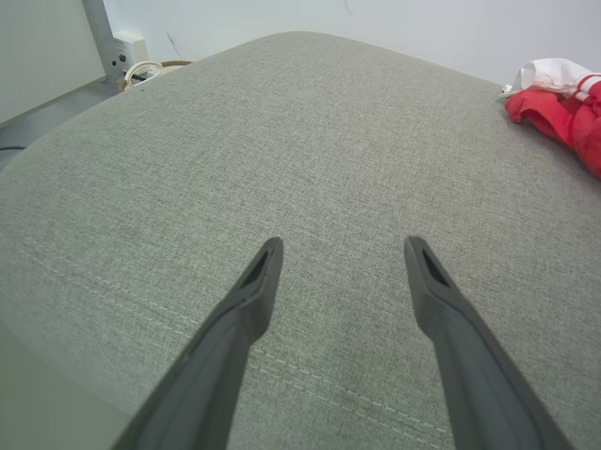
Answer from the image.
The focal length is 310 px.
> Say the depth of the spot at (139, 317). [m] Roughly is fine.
~0.16 m
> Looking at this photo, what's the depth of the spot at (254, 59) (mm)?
~320 mm
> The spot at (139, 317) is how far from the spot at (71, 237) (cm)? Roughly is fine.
~7 cm
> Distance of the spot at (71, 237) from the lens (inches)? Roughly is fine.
~7 in
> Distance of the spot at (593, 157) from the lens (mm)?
~192 mm
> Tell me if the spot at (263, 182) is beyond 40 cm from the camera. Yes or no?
No
